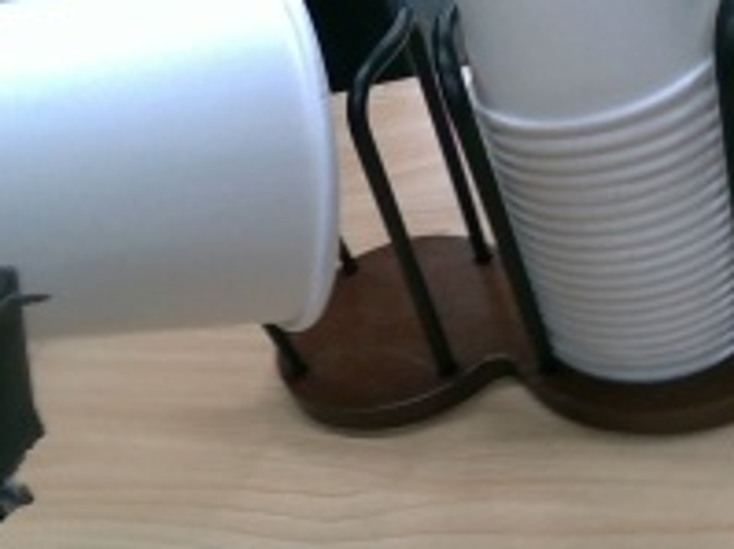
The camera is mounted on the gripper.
Q: between the spot at pixel (392, 263) and the cup at (42, 149) which is further from camera
A: The spot at pixel (392, 263) sits farther back.
Q: How far away from the viewer does the spot at pixel (488, 119) sit in centimetres?
A: It's roughly 22.7 cm from the lens.
